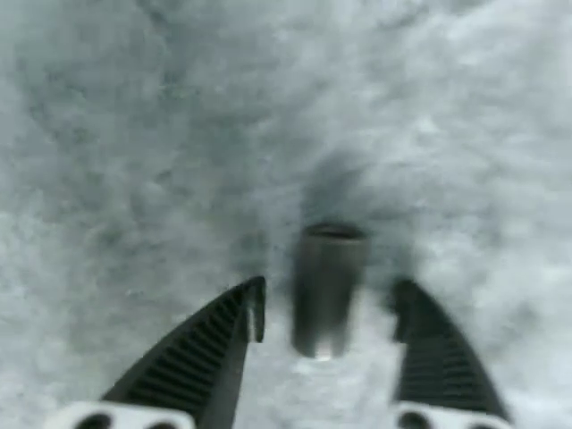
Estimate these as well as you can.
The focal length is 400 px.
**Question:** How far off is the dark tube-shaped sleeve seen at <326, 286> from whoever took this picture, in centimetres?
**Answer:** 11.1 cm

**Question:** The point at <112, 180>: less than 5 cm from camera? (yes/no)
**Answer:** No

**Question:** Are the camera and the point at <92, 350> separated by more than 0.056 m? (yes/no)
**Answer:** Yes

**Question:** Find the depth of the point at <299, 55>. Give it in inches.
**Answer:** 4.0 in

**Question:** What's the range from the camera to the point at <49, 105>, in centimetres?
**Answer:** 11.0 cm

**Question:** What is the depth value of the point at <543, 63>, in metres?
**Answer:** 0.099 m

